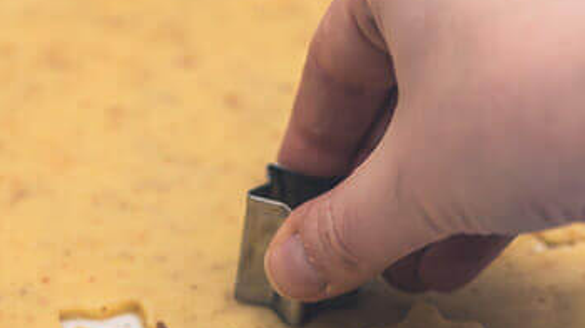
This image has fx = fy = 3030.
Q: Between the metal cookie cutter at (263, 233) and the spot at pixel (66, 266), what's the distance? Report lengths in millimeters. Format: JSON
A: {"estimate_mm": 43}
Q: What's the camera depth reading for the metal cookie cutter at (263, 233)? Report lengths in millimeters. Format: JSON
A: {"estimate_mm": 554}
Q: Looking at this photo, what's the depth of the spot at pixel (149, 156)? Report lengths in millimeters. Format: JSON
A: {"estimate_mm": 601}
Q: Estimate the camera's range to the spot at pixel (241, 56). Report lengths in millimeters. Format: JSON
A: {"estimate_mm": 625}
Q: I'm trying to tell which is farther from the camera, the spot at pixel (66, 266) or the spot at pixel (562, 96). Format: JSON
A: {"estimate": "spot at pixel (66, 266)"}
